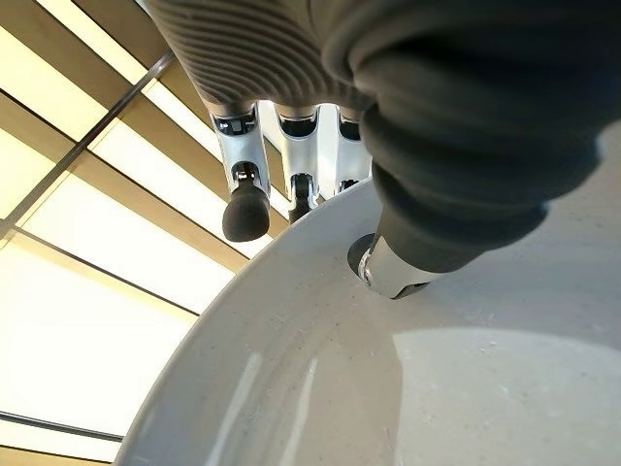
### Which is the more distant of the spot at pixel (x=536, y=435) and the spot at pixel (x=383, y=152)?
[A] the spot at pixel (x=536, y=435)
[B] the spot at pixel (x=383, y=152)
[A] the spot at pixel (x=536, y=435)

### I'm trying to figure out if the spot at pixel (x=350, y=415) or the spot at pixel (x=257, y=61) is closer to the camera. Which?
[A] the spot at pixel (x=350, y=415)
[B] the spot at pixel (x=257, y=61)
[B] the spot at pixel (x=257, y=61)

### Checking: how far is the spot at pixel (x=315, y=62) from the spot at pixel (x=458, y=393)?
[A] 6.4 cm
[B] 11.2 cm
[B] 11.2 cm

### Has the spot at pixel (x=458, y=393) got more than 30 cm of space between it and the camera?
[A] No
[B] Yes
[A] No

